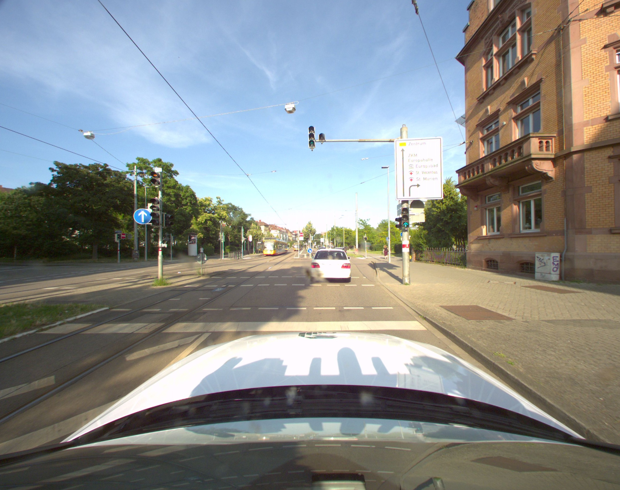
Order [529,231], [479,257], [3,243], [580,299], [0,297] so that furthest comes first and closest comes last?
[3,243]
[479,257]
[529,231]
[0,297]
[580,299]

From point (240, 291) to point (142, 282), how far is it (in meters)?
5.08

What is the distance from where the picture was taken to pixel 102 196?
84.8ft

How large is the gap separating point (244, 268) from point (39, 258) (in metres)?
30.9

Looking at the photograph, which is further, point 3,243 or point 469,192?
point 3,243

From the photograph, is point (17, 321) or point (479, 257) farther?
point (479, 257)

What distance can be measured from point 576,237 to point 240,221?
204 ft

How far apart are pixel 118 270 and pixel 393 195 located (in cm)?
1901

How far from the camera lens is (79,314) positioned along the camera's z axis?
5.20 metres

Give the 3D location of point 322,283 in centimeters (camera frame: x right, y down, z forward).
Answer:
(34, 163, 960)

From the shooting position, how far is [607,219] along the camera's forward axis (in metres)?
7.74

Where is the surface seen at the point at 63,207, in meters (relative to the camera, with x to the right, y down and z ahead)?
(-25.99, -3.73, 23.99)

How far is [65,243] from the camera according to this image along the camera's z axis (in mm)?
29841

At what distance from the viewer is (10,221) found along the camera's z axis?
1022 inches

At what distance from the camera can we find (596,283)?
25.1 feet

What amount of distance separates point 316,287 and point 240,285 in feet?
10.1

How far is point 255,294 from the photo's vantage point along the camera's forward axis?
7419mm

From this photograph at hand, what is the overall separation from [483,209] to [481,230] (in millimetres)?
1097

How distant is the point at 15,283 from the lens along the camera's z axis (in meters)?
11.2

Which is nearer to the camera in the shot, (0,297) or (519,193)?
(0,297)

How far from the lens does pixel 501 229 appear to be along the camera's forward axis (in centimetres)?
1135

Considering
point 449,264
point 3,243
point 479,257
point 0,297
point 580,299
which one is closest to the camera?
point 580,299

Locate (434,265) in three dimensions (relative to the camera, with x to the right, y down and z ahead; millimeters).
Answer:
(8242, 1504, 15932)
